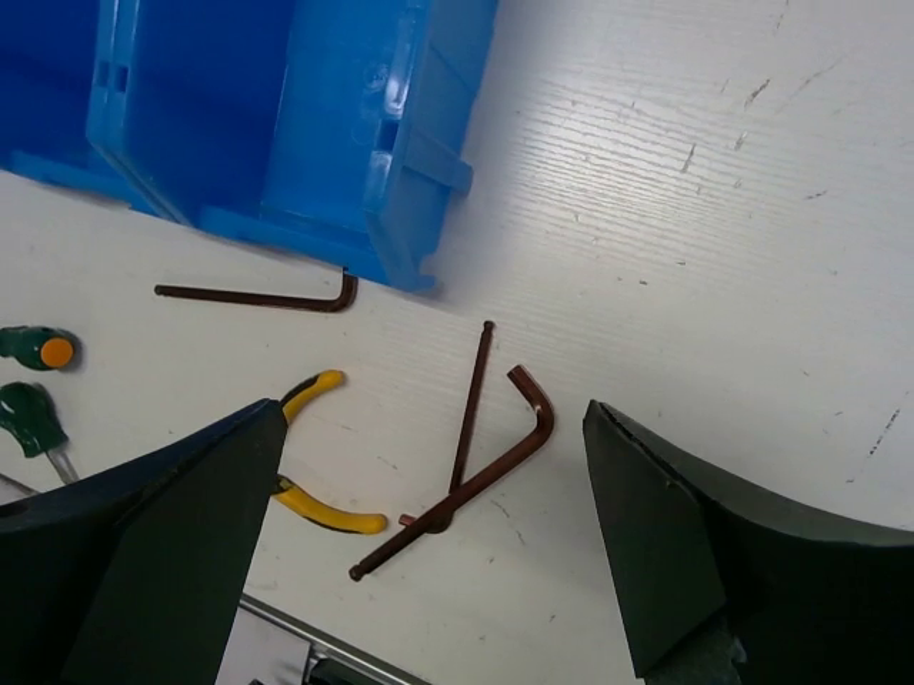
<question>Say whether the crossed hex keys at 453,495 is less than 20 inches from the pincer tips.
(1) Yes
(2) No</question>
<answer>(1) Yes</answer>
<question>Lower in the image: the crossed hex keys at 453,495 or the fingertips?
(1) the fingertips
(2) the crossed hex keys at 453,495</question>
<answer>(2) the crossed hex keys at 453,495</answer>
